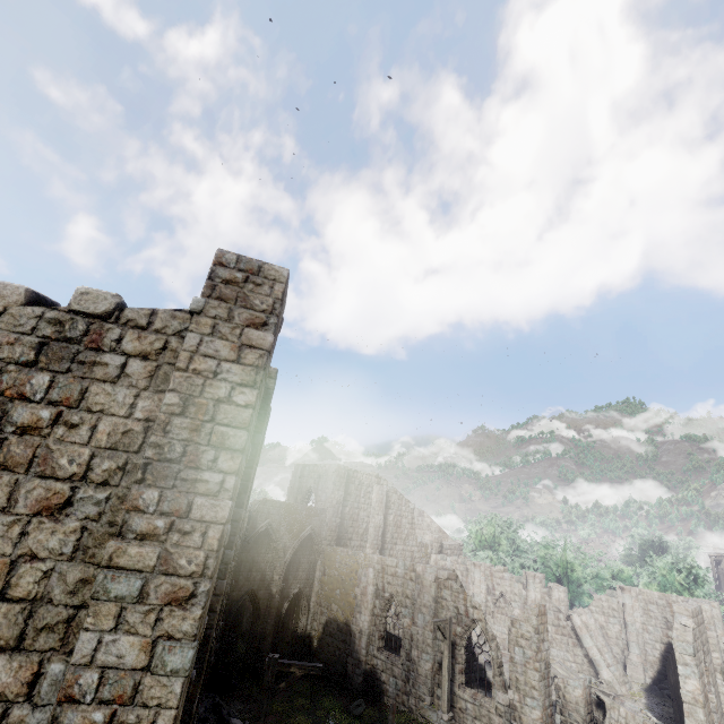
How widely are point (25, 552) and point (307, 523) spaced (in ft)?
77.3

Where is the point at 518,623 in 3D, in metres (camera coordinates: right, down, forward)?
(7.21, 12.05, 16.66)

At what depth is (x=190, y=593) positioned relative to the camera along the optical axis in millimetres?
4656

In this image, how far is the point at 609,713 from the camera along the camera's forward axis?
17.6m

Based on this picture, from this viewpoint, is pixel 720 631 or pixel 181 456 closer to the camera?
pixel 181 456

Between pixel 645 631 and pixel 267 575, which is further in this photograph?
pixel 645 631

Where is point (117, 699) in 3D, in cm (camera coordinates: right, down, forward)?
(-280, 387, 414)

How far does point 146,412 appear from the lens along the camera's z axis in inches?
216

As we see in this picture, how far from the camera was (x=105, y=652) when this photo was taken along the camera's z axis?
4262 millimetres

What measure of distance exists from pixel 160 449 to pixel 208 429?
677 mm

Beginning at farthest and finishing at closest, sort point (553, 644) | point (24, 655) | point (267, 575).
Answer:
1. point (553, 644)
2. point (267, 575)
3. point (24, 655)

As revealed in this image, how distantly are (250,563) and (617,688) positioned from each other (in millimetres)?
24889

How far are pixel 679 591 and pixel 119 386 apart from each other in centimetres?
4531

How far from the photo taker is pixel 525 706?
15.4m

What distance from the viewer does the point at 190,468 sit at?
5.13 metres

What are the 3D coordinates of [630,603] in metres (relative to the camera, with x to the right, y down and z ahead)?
(20.93, 18.82, 28.20)

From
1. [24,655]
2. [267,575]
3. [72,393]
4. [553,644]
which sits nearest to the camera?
[24,655]

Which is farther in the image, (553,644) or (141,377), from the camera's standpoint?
(553,644)

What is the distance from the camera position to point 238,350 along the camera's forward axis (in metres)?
5.89

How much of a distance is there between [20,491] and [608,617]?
3921cm

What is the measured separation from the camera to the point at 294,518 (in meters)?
25.4

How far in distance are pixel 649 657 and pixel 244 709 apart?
2881cm

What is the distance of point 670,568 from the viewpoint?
32.5m
